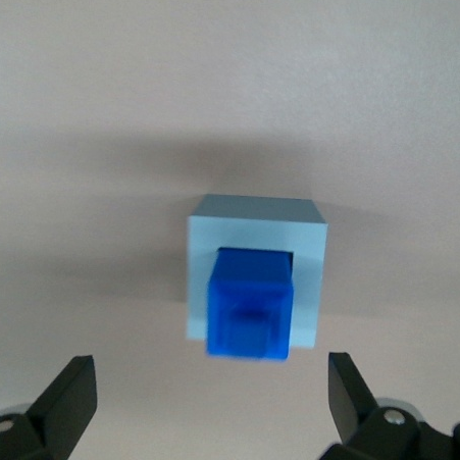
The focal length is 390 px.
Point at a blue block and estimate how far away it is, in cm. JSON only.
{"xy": [250, 286], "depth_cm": 21.0}
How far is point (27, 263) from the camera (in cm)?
35.7
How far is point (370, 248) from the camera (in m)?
0.34
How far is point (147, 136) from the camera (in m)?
0.33
